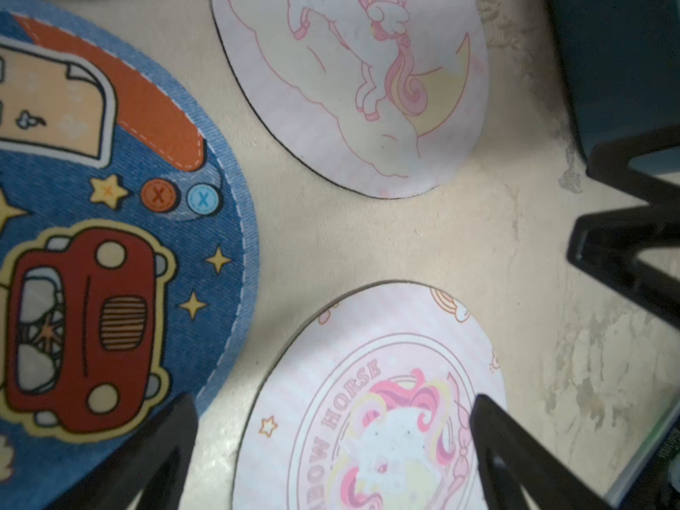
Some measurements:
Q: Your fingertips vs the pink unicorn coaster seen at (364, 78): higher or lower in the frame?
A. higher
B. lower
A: B.
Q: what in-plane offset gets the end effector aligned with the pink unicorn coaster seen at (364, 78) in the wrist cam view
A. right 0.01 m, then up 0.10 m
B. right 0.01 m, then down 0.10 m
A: A.
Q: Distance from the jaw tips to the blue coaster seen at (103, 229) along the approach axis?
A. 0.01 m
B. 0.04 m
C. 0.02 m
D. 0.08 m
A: B.
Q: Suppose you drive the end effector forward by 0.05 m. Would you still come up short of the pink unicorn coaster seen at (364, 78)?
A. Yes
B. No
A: A.
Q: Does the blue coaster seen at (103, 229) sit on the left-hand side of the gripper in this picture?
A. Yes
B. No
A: A.
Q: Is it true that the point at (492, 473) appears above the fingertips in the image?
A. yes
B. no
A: B.
